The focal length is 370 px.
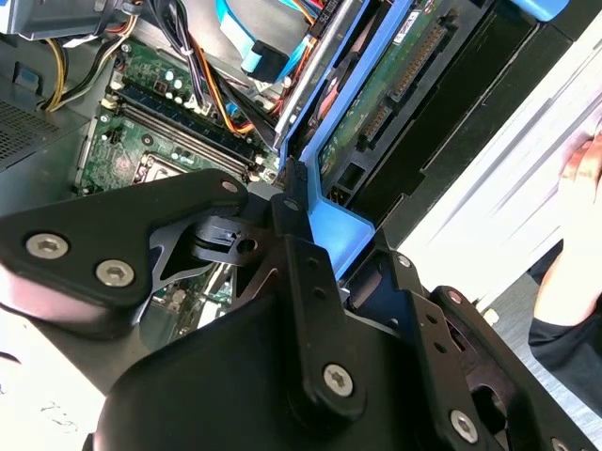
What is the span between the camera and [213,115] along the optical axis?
0.344 m

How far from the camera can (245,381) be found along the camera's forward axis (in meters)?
0.062

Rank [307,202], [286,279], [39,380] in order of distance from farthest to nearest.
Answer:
[307,202]
[286,279]
[39,380]

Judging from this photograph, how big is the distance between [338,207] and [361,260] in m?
0.023

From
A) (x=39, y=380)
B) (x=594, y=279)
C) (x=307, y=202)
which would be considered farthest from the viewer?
(x=594, y=279)

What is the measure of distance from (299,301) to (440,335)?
0.038 metres

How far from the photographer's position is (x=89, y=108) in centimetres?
36.4

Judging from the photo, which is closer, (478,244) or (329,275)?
(329,275)

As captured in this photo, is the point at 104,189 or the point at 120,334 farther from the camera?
the point at 104,189

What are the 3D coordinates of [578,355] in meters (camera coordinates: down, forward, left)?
(0.194, 0.539, -0.408)

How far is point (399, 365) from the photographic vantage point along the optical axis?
83mm

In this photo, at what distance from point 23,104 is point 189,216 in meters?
0.349

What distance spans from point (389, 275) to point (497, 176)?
1.147ft

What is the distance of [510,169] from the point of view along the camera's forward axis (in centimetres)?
39.9

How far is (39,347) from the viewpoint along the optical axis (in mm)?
60

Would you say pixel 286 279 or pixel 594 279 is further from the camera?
pixel 594 279

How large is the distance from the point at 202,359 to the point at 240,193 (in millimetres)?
56

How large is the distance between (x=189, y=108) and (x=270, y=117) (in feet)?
0.308

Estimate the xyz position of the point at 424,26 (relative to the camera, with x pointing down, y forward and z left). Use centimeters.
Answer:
(-6.4, 12.0, -4.1)

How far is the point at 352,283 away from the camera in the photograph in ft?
0.439

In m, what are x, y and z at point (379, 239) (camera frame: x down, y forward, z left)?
(0.006, 0.138, -0.029)

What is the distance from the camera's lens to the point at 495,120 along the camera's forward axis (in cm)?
19.8

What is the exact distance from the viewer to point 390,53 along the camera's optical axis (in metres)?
0.131
